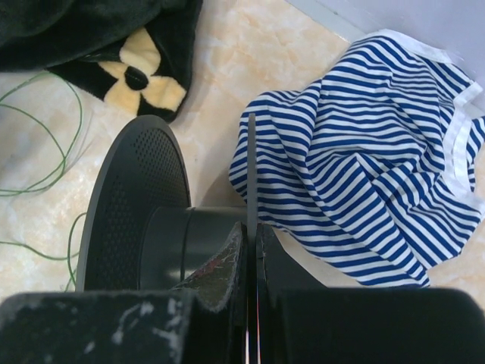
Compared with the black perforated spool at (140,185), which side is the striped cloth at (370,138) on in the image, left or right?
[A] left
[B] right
B
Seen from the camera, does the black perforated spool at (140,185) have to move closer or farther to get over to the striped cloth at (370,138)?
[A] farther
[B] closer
A
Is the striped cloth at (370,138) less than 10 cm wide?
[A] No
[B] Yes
A
